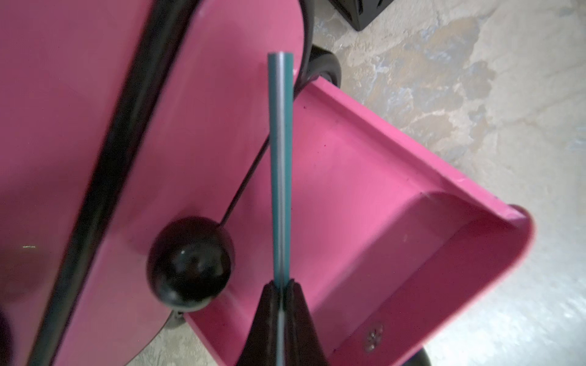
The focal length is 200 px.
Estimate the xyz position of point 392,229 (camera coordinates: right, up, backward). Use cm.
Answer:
(6.3, -2.8, -12.1)

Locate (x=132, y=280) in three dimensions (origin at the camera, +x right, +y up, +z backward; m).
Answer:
(-0.058, -0.036, -0.077)

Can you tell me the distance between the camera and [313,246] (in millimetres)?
138

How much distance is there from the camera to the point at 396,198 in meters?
0.120

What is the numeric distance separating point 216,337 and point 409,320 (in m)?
0.121

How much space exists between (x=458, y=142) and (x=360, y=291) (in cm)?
9.9

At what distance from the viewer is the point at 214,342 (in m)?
0.137

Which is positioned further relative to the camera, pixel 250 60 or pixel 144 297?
pixel 144 297

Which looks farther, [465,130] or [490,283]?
[465,130]

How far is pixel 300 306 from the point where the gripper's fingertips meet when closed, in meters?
0.021

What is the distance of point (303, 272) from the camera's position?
0.140 meters

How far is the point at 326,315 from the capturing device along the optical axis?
134 mm

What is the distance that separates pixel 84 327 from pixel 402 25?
208 mm

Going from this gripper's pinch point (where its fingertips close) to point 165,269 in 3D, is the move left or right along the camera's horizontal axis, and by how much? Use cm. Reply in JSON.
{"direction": "left", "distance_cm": 3.8}

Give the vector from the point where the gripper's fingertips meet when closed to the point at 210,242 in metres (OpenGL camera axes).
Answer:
(-0.026, 0.030, 0.024)

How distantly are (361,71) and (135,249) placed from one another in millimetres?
151

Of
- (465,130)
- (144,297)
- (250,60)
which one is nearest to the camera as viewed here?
(250,60)

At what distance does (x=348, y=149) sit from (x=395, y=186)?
3.4 centimetres

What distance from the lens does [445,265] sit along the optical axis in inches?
4.00

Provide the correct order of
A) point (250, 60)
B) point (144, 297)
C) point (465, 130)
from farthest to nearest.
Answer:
1. point (465, 130)
2. point (144, 297)
3. point (250, 60)

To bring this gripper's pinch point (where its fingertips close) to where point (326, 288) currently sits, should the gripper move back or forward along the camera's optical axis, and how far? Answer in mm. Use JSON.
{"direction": "forward", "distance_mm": 40}

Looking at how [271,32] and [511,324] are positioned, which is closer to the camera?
[271,32]

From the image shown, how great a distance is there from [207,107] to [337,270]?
119 mm

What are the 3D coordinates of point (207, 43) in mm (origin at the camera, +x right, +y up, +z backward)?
(-19, 31, -50)

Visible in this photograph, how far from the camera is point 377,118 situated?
3.68 inches

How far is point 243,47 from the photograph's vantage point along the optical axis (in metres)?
0.058

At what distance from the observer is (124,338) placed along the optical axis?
0.097 metres
